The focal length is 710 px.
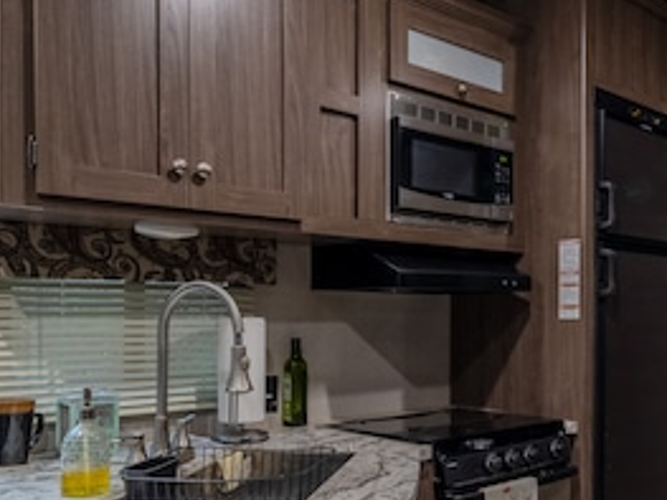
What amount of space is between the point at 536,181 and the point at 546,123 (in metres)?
0.21

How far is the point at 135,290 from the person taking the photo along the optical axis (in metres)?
2.24

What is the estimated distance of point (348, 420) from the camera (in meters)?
2.56

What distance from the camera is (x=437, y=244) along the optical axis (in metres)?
2.38

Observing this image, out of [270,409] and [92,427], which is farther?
[270,409]

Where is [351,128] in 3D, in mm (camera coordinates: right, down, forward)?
(71, -351, 2195)

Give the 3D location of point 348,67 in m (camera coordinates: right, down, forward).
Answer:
(0.07, -0.53, 2.20)

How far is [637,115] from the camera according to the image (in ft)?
8.47

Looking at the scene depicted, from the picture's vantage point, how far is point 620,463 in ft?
7.82

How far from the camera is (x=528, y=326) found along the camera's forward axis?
2.53 m

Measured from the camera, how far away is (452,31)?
7.96ft

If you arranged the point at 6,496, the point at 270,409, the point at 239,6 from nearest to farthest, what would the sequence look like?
the point at 6,496 → the point at 239,6 → the point at 270,409

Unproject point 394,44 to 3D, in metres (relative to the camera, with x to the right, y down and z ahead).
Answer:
(0.21, -0.63, 2.30)

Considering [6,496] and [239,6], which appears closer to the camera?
[6,496]

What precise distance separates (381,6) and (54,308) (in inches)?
50.6

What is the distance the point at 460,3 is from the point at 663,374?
155cm

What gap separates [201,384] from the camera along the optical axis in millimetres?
2335

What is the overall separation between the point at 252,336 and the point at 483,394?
100cm

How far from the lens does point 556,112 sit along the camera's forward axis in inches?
98.4

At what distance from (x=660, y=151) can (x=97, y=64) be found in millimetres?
1995

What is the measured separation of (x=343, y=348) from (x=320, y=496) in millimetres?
1172

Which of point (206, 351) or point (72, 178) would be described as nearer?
point (72, 178)

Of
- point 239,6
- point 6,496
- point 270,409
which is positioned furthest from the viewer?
point 270,409
